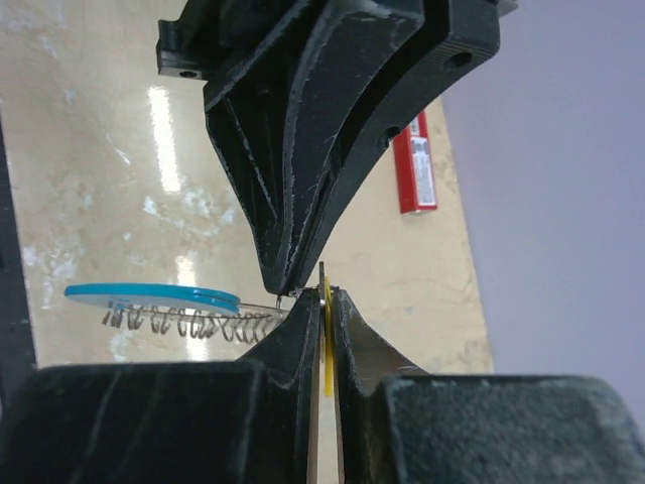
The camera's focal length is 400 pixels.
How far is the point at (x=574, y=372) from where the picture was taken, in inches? ~25.1 inches
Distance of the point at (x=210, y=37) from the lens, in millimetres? ~140 millimetres
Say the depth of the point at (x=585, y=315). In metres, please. ~0.611 metres
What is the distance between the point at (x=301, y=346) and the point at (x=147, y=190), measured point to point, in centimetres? ~48.8 centimetres
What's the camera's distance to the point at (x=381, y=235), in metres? ~0.677 metres
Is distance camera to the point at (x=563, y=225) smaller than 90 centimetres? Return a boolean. True
